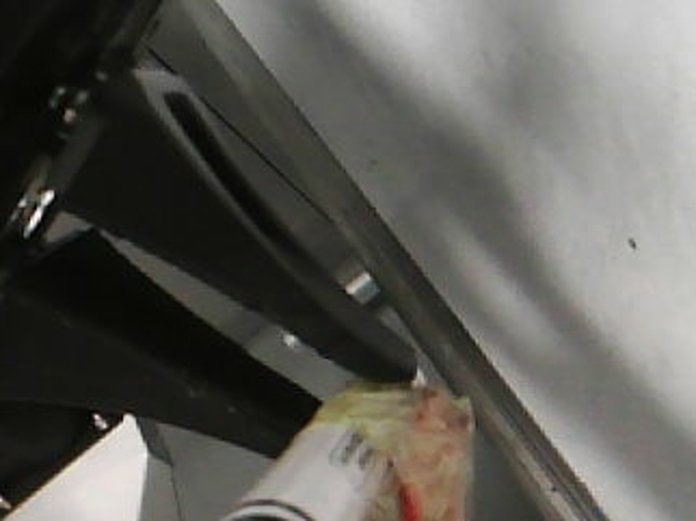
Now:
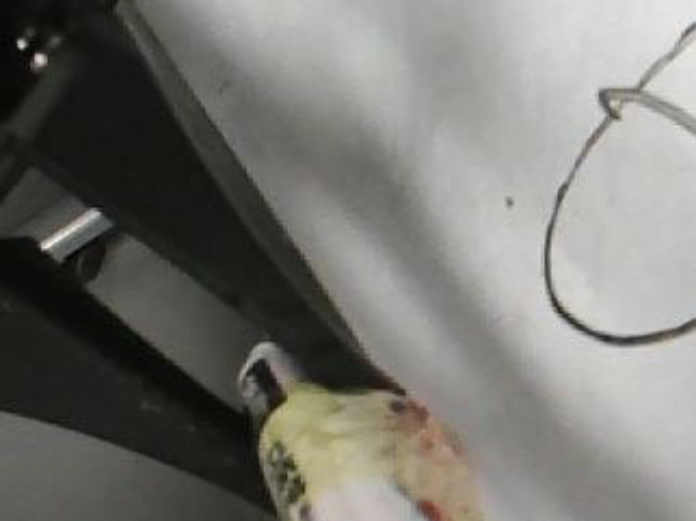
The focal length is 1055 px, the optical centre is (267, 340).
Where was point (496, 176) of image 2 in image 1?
[617, 219]
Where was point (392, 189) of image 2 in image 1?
[527, 242]
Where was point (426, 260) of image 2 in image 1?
[568, 310]
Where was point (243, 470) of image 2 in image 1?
moved
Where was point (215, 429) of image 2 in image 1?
moved
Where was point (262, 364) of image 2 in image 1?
moved
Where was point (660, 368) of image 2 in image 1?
out of view
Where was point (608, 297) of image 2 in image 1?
out of view
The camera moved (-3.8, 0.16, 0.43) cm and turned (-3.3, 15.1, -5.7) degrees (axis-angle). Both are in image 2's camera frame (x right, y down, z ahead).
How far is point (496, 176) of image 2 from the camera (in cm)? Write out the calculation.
Same point in image 1: (617, 219)
Lens distortion: small
Without the rotation = (617, 219) rotated by (3.3, -15.1, 5.7) degrees = (341, 185)
Parallax in x = 341 - 496 = -155 px
Pixels from centre = 341 - 267 = 74 px
Depth = (focal length × move right - pixels from centre × move ahead) / parallax = (1055 × (-3.8) - 74 × 0.43) / (-155) = (-4009 - 31.82) / (-155) = -4040.82 / (-155) = 26.1 cm
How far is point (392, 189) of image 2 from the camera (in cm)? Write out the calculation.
Same point in image 1: (527, 242)
Lens distortion: small
Without the rotation = (527, 242) rotated by (3.3, -15.1, 5.7) degrees = (256, 196)
Parallax in x = 256 - 392 = -136 px
Pixels from centre = 256 - 267 = -11 px
Depth = (focal length × move right - pixels from centre × move ahead) / parallax = (1055 × (-3.8) - (-11) × 0.43) / (-136) = (-4009 - (-4.73)) / (-136) = -4004.27 / (-136) = 29.4 cm
